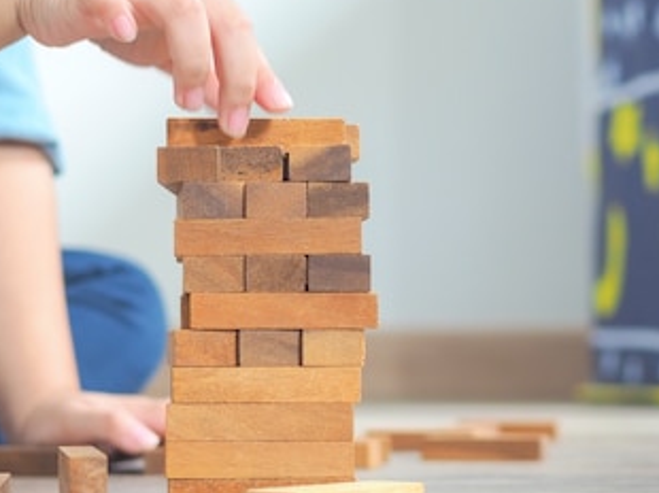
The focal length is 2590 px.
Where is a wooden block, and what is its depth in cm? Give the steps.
Location: (281, 311)
Opposite edges: (186, 311), (377, 311)
Size in pixels = 377 - 186 = 191 px
Actual size ≈ 7.2 cm
Depth = focal length · actual size / size in pixels = 2590 · 7.2 / 191 = 97.6 cm
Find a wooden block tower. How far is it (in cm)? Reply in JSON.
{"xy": [266, 311], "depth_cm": 97.5}
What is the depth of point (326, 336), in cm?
97.6
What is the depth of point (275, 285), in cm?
97.9
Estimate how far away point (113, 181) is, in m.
2.580
